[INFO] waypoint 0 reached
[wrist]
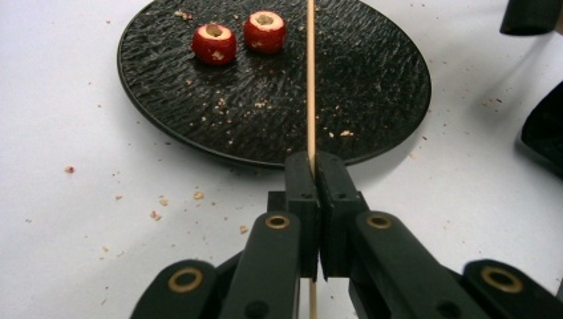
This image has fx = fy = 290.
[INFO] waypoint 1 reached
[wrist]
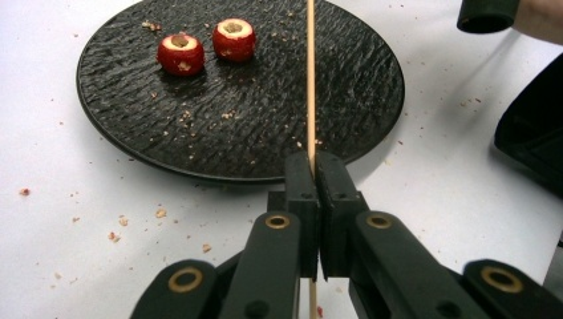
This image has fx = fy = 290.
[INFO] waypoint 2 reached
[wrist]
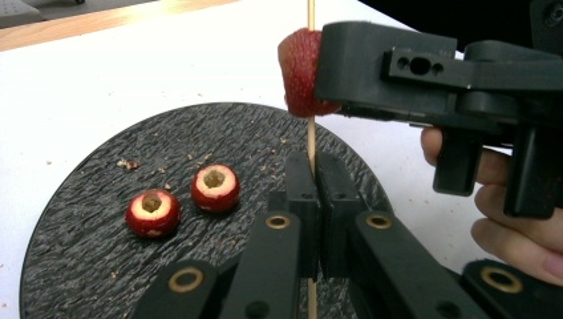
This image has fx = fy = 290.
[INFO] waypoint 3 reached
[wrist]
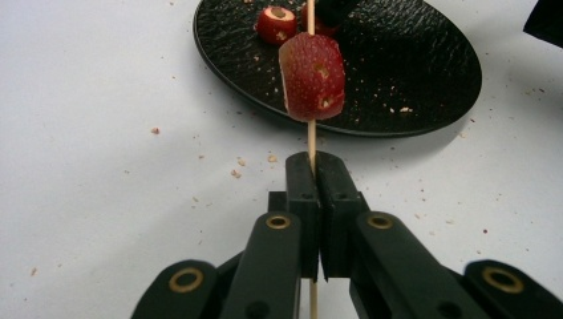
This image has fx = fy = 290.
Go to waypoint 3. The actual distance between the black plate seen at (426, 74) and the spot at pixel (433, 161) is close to 0.073 meters.
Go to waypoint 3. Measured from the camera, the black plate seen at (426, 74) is 0.210 meters away.
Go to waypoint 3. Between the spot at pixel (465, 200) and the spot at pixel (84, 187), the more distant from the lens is the spot at pixel (465, 200).
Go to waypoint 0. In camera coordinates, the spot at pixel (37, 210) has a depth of 0.135 meters.
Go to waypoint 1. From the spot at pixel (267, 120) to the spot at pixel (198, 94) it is 0.048 meters.
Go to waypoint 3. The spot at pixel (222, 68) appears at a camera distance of 0.170 meters.
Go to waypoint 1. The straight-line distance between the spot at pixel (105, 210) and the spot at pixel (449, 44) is 0.312 meters.
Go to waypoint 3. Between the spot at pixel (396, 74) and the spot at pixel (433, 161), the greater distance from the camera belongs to the spot at pixel (396, 74).
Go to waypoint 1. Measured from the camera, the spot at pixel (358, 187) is 0.163 meters away.
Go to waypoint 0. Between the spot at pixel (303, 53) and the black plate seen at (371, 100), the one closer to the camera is the black plate seen at (371, 100).
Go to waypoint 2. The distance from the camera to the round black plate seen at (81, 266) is 0.150 meters.
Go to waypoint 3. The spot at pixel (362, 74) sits 0.205 meters from the camera.
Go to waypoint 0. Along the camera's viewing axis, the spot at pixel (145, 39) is 0.190 meters out.
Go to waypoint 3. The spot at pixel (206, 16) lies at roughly 0.202 meters from the camera.
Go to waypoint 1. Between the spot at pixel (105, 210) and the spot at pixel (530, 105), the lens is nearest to the spot at pixel (105, 210).
